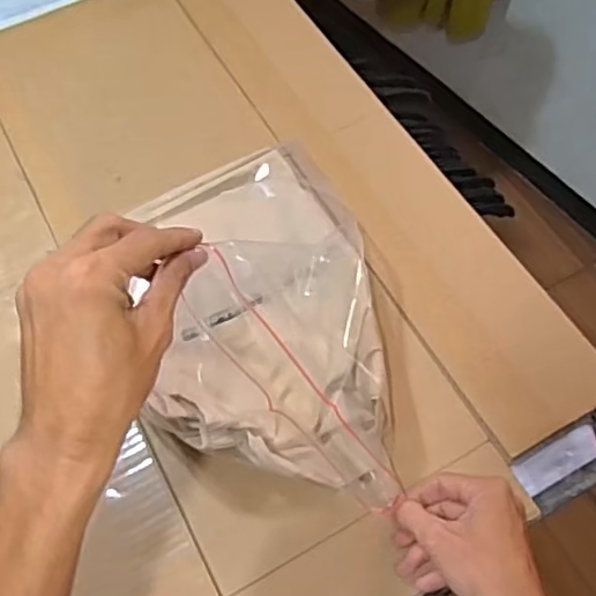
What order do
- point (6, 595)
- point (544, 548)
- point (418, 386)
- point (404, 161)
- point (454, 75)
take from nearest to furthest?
point (6, 595) → point (418, 386) → point (404, 161) → point (544, 548) → point (454, 75)

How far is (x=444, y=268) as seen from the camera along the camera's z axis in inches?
25.20

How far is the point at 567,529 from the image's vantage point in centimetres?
143.0

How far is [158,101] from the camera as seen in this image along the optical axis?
0.78m

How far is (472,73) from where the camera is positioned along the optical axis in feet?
6.17

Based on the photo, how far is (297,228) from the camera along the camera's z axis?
2.117 ft

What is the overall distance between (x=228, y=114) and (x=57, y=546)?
21.20 inches

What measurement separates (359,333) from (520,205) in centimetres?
146.5

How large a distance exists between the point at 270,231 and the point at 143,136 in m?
0.21

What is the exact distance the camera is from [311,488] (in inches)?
21.60

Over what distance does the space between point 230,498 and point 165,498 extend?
5.4cm

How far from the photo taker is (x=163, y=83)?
2.597ft

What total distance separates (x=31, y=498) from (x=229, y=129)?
0.51 m

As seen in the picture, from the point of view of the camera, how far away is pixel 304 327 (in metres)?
0.60

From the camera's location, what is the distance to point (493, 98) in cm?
186.6

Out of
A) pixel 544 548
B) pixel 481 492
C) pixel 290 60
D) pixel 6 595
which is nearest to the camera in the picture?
pixel 6 595

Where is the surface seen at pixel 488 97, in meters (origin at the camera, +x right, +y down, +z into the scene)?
(0.531, -0.557, 1.877)

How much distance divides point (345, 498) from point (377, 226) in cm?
27.5

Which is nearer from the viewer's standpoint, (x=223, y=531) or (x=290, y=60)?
(x=223, y=531)

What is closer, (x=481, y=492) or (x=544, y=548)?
(x=481, y=492)

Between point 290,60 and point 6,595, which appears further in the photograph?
point 290,60

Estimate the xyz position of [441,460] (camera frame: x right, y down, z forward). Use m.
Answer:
(0.120, 0.135, 0.555)

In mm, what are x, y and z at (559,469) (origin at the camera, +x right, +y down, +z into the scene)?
(219, 144, 553)
